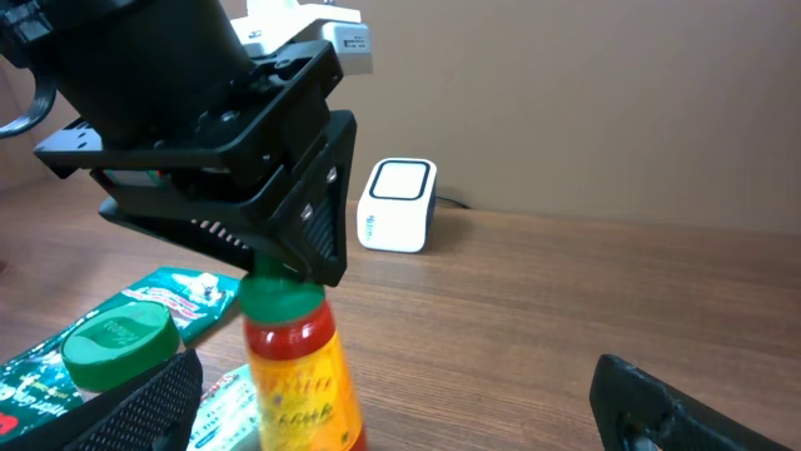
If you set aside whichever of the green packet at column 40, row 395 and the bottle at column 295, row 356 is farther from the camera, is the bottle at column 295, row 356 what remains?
yes
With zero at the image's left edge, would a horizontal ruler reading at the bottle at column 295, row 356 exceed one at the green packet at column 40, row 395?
yes
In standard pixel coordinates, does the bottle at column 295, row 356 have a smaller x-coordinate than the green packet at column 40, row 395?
no
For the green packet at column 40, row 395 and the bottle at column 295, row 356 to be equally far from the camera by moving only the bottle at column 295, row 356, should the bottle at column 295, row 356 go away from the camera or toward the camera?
away from the camera
